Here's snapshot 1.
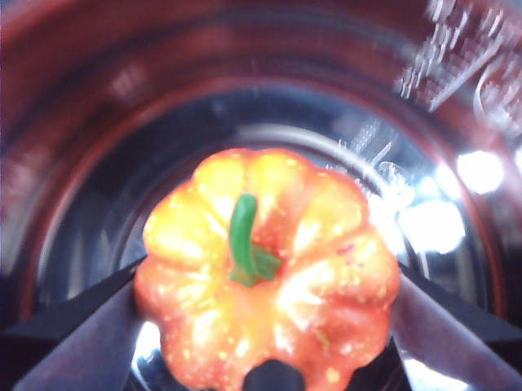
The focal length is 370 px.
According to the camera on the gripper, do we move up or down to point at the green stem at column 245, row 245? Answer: up
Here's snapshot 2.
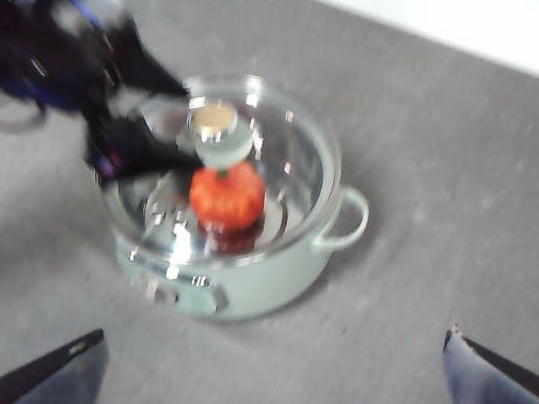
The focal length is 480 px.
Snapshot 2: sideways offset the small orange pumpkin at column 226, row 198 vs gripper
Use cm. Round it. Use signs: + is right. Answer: -5
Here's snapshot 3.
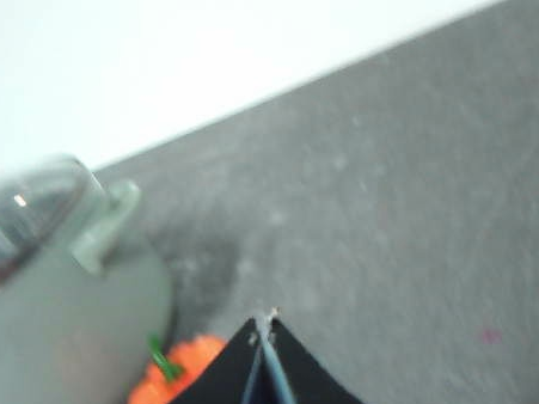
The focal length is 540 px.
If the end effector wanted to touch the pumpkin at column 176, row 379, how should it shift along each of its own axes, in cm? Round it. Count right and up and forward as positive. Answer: [-5, -11, 13]
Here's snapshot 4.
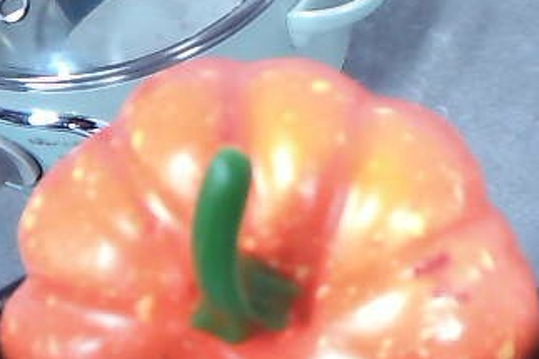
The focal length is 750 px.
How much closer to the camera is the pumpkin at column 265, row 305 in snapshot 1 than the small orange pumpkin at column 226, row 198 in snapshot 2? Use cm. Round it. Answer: 40
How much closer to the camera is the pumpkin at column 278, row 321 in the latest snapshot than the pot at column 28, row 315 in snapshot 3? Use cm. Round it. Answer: 22
